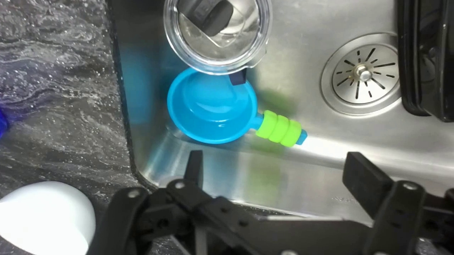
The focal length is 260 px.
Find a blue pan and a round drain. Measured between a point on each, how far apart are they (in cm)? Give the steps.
Blue pan: at (212, 106), depth ≈ 38.9 cm
Round drain: at (361, 76), depth ≈ 34.6 cm
Offset in the image plane ≈ 20.3 cm
Depth offset = 38.9 − 34.6 = 4.3 cm
Total distance = √(offset in the image plane² + depth offset²) = √(20.3² + 4.3²) = 20.8 cm
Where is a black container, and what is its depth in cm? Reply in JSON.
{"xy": [425, 60], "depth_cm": 29.4}
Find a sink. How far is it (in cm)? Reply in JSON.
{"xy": [290, 181], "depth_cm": 37.7}
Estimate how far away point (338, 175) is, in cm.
40.9
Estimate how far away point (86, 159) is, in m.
0.290
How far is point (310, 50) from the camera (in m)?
0.329
